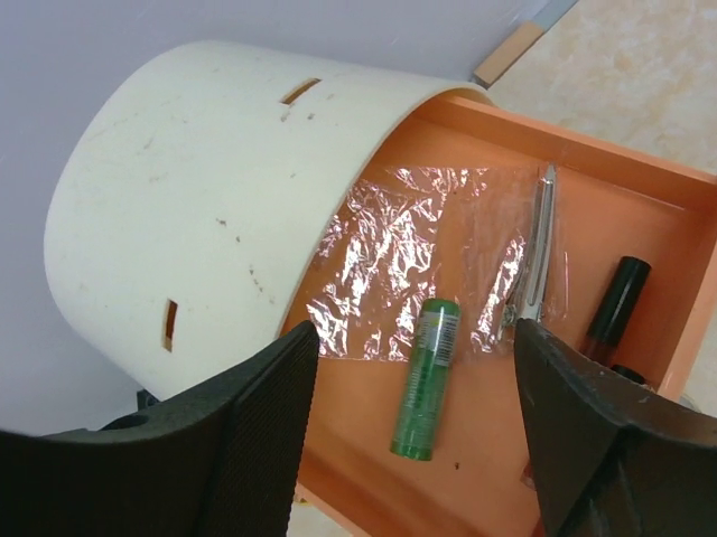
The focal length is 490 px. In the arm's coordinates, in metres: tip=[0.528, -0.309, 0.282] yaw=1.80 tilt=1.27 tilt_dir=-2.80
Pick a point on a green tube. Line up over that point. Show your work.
Green tube: at (438, 319)
Going straight down, the gripper lands at: (473, 370)
Offset right in the image: about -0.010 m
Offset up in the image: about 0.019 m
Image right, in the arm's axes = (cos(yaw), sin(yaw)) = (cos(1.80), sin(1.80)) = (-0.227, 0.974)
Image up, in the arm's axes = (-sin(yaw), cos(yaw)) = (-0.974, -0.227)
Move = offset right * image right + offset up * image up = -0.010 * (-0.227, 0.974) + 0.019 * (-0.974, -0.227) = (-0.016, -0.014) m
Goal = tip + move = (0.528, -0.309) + (-0.016, -0.014) = (0.512, -0.323) m
Length of the move = sqrt((-0.016)^2 + (-0.014)^2) = 0.021 m
Already lined up (within 0.02 m)? 0.021 >= 0.02, so no
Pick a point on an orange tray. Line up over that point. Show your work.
Orange tray: at (643, 207)
Going straight down, the gripper lands at: (473, 370)
Offset right in the image: about 0.079 m
Offset up in the image: about 0.067 m
Image right, in the arm's axes = (cos(yaw), sin(yaw)) = (cos(1.80), sin(1.80)) = (-0.227, 0.974)
Image up, in the arm's axes = (-sin(yaw), cos(yaw)) = (-0.974, -0.227)
Move = offset right * image right + offset up * image up = 0.079 * (-0.227, 0.974) + 0.067 * (-0.974, -0.227) = (-0.083, 0.062) m
Goal = tip + move = (0.528, -0.309) + (-0.083, 0.062) = (0.445, -0.247) m
Length of the move = sqrt((-0.083)^2 + 0.062^2) = 0.104 m
Already lined up (within 0.02 m)? 0.104 >= 0.02, so no
